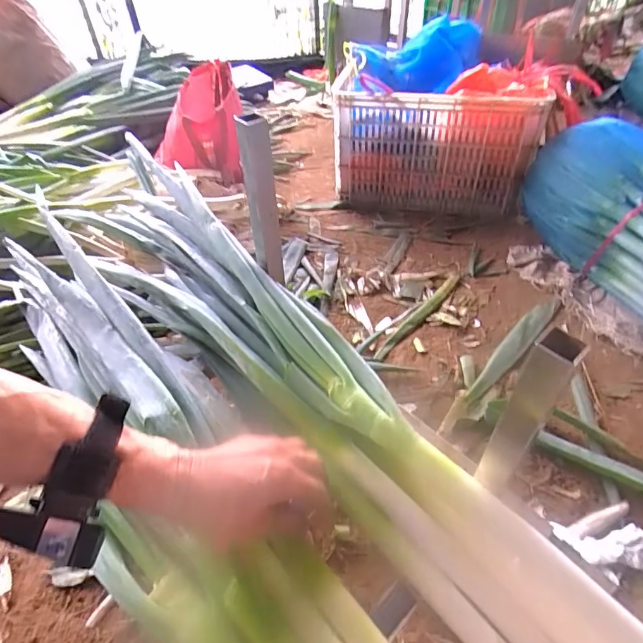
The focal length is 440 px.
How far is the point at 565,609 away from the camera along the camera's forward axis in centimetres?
33.0

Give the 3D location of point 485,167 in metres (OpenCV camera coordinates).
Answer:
(0.428, -0.401, 1.137)

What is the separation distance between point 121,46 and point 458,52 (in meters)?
1.25

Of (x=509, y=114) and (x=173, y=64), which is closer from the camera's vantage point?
(x=509, y=114)

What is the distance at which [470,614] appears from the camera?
0.36 meters

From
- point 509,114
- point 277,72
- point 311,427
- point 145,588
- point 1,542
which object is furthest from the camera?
point 277,72

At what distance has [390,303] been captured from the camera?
0.99 m

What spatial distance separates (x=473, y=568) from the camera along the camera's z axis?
367mm

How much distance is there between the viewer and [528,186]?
1090 mm

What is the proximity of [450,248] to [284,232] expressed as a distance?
452 mm

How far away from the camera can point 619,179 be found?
86.9 centimetres

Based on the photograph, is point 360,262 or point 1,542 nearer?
point 1,542

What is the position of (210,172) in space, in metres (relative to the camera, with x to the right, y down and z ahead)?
(-0.288, -0.388, 1.140)

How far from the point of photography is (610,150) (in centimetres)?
96.5

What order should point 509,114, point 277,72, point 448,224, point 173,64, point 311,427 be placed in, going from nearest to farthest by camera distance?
point 311,427, point 509,114, point 448,224, point 173,64, point 277,72

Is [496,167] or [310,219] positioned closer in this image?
[496,167]

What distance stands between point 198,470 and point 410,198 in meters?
1.06

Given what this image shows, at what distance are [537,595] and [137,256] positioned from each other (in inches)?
33.09

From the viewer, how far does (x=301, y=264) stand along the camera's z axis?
3.568 feet

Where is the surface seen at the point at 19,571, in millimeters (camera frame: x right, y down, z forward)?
(-416, 345, 602)

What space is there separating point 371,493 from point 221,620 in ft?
0.53

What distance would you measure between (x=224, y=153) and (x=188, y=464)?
96.4cm

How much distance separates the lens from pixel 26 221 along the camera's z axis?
0.89m
